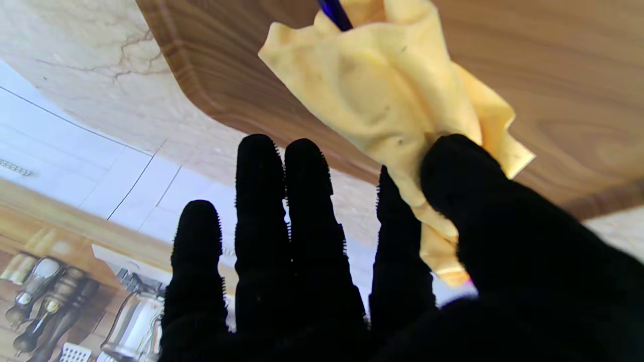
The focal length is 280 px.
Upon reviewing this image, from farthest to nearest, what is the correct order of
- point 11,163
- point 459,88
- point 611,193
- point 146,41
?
point 11,163
point 146,41
point 611,193
point 459,88

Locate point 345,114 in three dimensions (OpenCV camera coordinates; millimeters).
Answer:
(8, -23, 97)

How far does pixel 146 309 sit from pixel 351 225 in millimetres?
329

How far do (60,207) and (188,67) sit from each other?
1.315 feet

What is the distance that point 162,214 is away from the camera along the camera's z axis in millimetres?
460

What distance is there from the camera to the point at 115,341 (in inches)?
14.96

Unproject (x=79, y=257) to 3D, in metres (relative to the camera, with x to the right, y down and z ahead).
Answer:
(-0.362, 0.115, 0.405)

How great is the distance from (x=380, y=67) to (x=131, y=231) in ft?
1.613

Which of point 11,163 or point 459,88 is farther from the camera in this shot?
point 11,163

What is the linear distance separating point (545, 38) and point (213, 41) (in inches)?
6.69

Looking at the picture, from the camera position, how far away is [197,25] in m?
0.162

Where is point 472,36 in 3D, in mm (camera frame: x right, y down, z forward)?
(63, -61, 115)

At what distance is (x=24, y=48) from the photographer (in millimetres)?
291

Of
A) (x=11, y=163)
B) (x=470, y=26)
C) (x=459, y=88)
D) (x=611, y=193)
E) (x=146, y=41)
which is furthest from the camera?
(x=11, y=163)

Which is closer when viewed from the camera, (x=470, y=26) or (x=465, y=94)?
(x=465, y=94)

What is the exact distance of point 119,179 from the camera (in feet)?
1.511

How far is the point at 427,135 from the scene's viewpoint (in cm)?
9.2

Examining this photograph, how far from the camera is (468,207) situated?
6.7cm

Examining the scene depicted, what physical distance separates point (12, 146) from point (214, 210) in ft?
1.747

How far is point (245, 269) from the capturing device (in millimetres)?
111

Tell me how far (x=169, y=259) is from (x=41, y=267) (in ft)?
0.549

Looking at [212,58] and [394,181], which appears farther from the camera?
[212,58]

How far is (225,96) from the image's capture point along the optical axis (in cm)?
21.8
